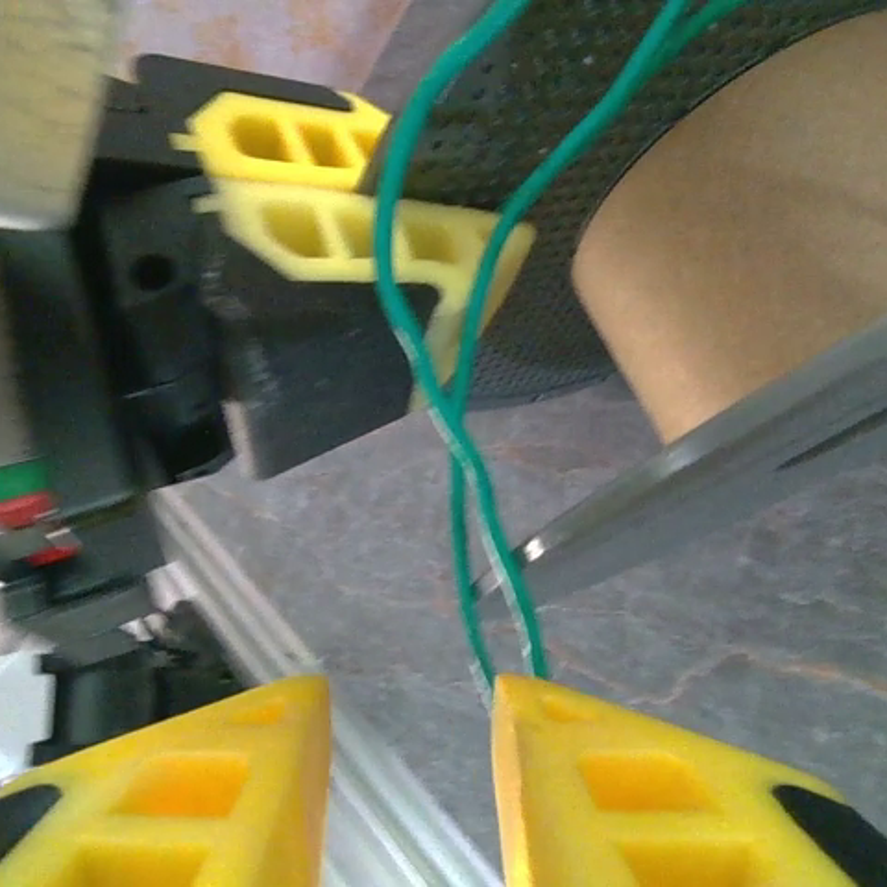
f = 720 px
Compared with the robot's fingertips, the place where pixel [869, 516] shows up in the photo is higher.
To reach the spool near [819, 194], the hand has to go right.
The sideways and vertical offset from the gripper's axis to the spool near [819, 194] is 2.7 inches right and 2.2 inches up.
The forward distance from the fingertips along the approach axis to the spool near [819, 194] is 2.3 inches.
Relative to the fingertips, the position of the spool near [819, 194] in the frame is higher.
